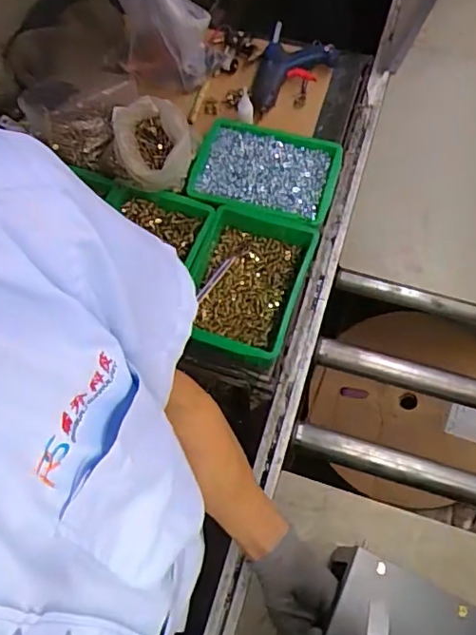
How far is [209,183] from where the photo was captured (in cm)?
94.2

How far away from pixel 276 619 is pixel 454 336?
2.143 ft

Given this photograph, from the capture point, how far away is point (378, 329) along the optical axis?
1115 millimetres

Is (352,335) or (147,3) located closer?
(147,3)

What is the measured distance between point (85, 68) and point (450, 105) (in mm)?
779

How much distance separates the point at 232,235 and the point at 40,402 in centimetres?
68.5

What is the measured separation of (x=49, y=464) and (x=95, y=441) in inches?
1.38

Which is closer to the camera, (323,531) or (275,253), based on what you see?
(323,531)

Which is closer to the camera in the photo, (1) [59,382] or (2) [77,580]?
(1) [59,382]

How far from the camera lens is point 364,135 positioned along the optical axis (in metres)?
1.061

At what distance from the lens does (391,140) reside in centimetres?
124.4

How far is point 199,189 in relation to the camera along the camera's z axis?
93.5 cm

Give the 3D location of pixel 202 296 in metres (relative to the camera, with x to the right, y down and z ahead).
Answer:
(-0.057, -0.035, 0.872)

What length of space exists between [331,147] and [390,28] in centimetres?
43.3

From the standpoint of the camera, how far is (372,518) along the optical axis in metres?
0.799

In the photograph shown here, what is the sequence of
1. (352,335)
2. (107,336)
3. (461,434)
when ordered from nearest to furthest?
(107,336), (461,434), (352,335)

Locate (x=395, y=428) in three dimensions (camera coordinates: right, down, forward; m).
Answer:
(0.310, 0.216, 1.068)

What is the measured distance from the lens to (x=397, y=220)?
1.182m

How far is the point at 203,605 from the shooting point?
0.719m

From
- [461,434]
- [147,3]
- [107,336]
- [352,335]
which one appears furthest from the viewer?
[352,335]

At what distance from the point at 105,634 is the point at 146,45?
3.359ft

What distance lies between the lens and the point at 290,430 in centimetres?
84.5

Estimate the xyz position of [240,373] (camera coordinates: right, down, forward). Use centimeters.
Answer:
(0.5, 8.6, 85.4)
